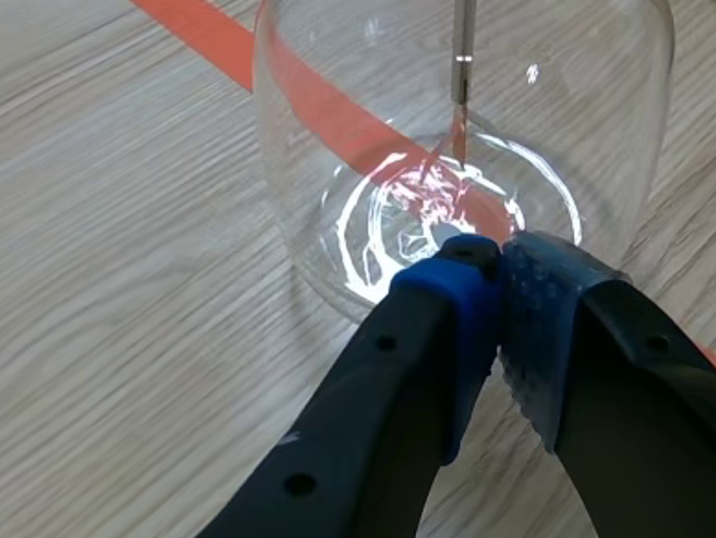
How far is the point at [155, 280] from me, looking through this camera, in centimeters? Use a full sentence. Seen from the camera, the point at [155, 280] lies at a depth of 20.3 cm.
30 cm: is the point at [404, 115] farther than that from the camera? No.
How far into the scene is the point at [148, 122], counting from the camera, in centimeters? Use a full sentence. The camera is separated from the point at [148, 122] by 24.0 cm.
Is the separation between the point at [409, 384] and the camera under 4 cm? No.
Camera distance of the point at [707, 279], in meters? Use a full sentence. From where the picture was taken, the point at [707, 279] is about 0.186 m away.
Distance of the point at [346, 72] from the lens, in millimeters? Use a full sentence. The camera is separated from the point at [346, 72] by 135 mm.
